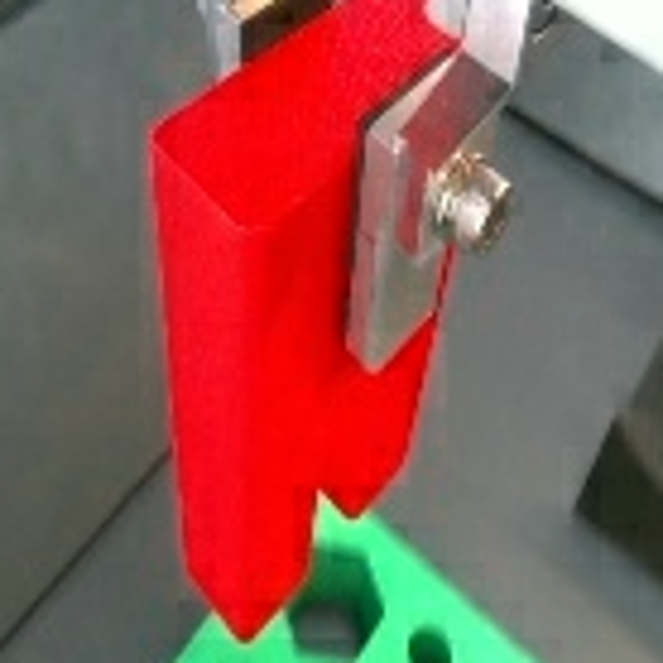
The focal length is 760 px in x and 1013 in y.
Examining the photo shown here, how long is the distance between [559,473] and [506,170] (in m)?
0.216

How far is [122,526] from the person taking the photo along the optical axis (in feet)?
1.470

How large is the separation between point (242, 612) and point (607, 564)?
1.102ft

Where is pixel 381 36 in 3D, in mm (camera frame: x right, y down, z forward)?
(9, -40, 141)

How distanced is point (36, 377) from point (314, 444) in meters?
0.307

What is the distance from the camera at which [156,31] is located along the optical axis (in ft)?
1.562

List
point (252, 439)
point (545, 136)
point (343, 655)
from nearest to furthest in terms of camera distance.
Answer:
point (252, 439), point (343, 655), point (545, 136)

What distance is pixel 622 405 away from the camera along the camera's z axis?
512mm

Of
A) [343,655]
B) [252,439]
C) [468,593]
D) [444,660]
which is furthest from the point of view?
[468,593]

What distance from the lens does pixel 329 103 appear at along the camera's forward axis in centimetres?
12.9

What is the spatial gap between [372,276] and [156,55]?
1.261 feet

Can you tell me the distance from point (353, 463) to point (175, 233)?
74 millimetres

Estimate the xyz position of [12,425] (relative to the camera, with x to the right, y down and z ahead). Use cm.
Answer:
(-18.0, 3.9, 41.1)

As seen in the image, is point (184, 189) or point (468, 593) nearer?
point (184, 189)

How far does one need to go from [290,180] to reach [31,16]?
14.60 inches

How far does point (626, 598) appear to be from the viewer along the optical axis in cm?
44.2

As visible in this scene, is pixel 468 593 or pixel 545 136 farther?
pixel 545 136

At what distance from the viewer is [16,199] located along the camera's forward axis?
418mm

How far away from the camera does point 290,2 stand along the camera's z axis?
5.52 inches

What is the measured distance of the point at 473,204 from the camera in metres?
0.114

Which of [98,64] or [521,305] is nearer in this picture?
[98,64]

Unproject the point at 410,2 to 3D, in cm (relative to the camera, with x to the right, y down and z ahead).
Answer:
(1.5, -4.7, 15.1)

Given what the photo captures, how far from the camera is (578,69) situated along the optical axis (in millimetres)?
629
